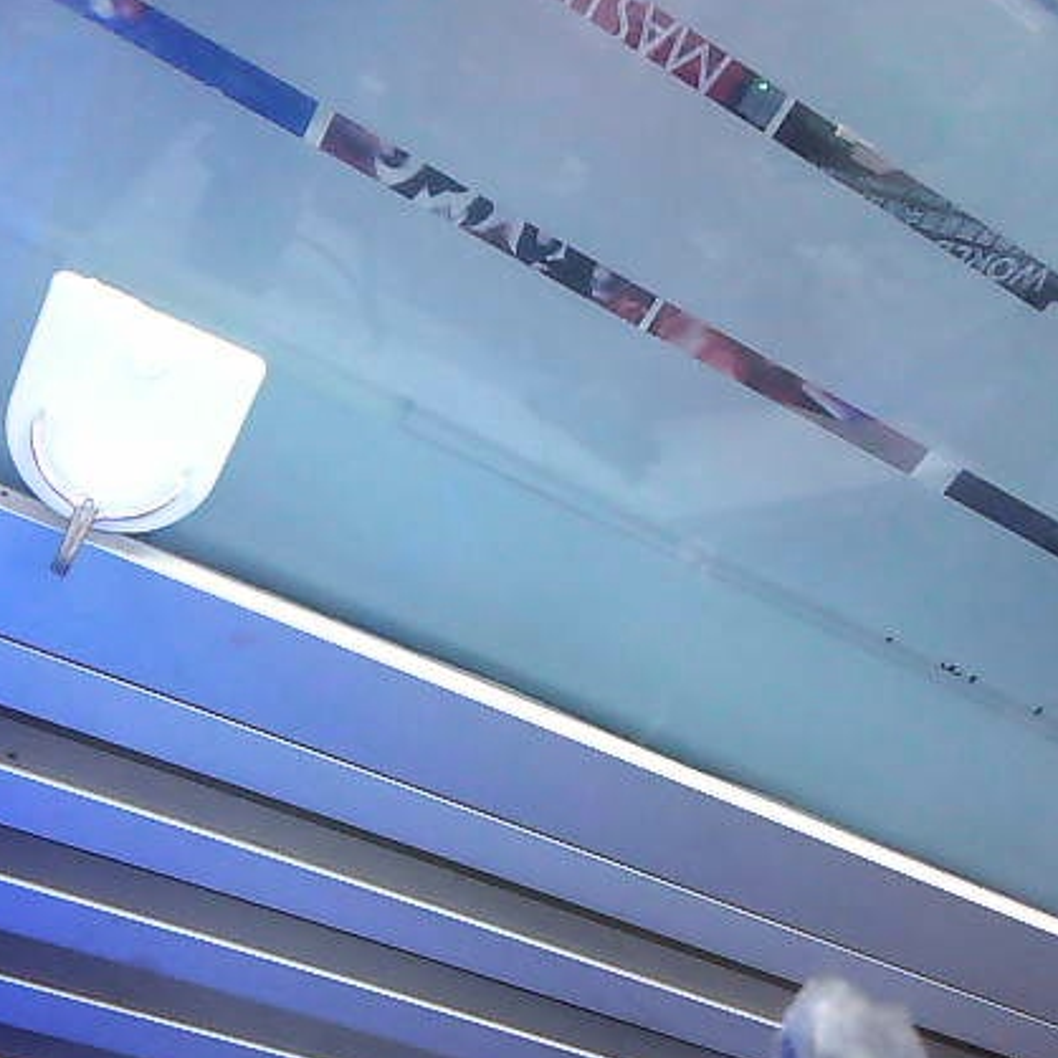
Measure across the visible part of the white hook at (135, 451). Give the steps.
True size ≈ 5.8 cm
Opposite edges: (11, 396), (215, 487)
Apparent size = sqrt((215 - 11)^2 + (487 - 396)^2) = 223 px
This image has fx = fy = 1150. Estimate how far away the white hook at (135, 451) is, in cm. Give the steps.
Distance = focal length * true size / apparent size = 1150 * 5.8 / 223 = 29.9 cm
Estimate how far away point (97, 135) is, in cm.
29.1
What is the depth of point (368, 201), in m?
0.303
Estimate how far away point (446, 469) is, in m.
0.342
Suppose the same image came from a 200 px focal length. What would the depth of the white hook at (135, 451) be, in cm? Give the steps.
Distance = focal length * true size / apparent size = 200 * 5.8 / 223 = 5.2 cm
